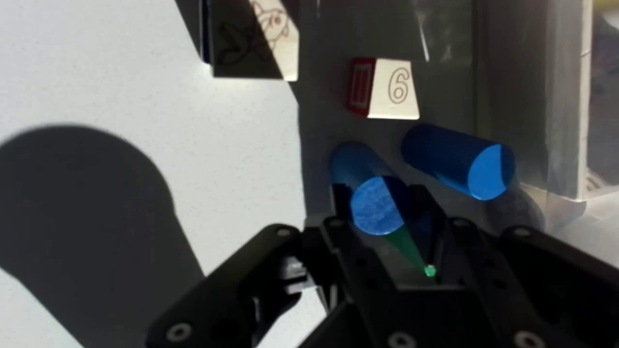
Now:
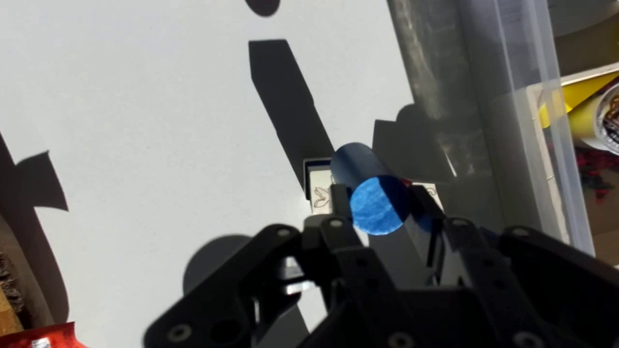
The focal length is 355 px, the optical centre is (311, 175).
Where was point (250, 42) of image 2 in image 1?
out of view
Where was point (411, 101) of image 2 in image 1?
out of view
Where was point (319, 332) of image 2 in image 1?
on the gripper
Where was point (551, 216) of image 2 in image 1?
[571, 111]
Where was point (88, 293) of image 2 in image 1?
out of view
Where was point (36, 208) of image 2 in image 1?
out of view
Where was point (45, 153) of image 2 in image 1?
out of view
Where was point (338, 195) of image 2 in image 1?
on the gripper
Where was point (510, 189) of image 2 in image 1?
[499, 81]
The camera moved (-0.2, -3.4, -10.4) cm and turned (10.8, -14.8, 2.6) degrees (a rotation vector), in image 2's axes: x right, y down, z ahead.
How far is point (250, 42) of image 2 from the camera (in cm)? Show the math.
In image 1: out of view, so can't triangulate
Estimated depth ≈ 27.8 cm
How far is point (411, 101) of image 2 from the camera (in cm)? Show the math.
In image 1: out of view, so can't triangulate
Estimated depth ≈ 29.1 cm
